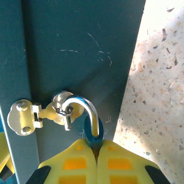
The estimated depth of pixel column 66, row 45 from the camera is 7 centimeters.
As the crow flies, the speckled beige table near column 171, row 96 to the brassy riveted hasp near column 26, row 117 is 7 centimeters.
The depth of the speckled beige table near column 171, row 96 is 7 centimeters.
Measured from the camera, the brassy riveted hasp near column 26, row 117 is 8 centimeters away.
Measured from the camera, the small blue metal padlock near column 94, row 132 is 8 centimeters away.
